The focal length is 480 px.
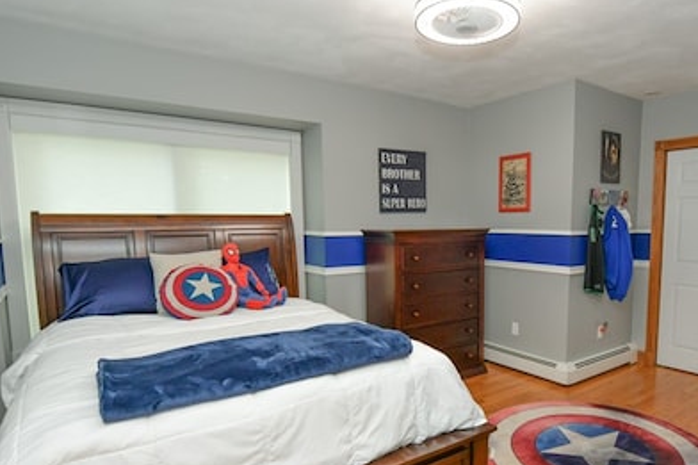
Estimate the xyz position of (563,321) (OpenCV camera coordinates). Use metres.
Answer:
(1.69, 0.70, 3.48)

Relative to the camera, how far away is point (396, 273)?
353 centimetres

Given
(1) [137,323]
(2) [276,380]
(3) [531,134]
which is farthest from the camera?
(3) [531,134]

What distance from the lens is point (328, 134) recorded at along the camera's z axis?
12.4 ft

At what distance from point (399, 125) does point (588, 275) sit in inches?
77.9

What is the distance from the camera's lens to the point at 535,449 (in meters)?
2.53

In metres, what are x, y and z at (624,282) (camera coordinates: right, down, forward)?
(2.23, 0.40, 3.52)

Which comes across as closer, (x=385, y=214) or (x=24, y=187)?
(x=24, y=187)

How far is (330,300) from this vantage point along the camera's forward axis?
3.82 meters

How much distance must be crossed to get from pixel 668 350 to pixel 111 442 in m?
4.16

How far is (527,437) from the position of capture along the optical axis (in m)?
2.67

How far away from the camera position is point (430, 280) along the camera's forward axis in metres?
3.64

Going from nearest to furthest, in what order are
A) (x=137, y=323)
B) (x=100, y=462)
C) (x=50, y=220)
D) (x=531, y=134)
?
(x=100, y=462), (x=137, y=323), (x=50, y=220), (x=531, y=134)

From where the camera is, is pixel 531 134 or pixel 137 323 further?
pixel 531 134

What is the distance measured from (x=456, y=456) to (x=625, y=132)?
322 cm

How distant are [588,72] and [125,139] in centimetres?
316

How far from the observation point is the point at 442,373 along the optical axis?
1933 millimetres

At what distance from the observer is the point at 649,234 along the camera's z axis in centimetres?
381

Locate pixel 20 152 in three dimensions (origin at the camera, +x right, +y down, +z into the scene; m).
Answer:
(-1.89, -0.45, 3.24)

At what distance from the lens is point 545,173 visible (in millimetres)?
3653

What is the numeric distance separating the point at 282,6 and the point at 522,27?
126cm

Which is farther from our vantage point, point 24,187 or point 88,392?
point 24,187

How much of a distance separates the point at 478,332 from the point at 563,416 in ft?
3.50
